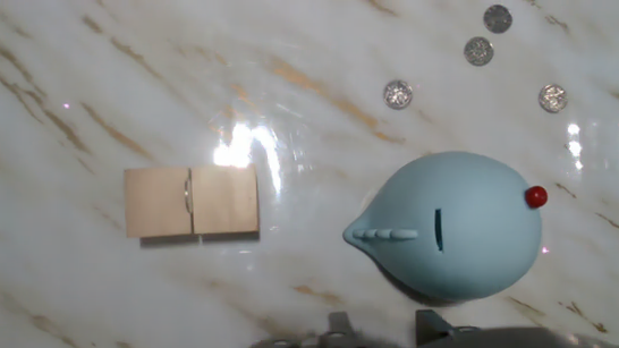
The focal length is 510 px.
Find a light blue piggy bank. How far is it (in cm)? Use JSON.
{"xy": [469, 245], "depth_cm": 32.2}
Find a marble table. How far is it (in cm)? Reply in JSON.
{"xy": [60, 329], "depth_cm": 40.9}
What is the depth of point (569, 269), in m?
0.436
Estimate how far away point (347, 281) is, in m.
0.424
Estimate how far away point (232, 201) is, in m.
0.375
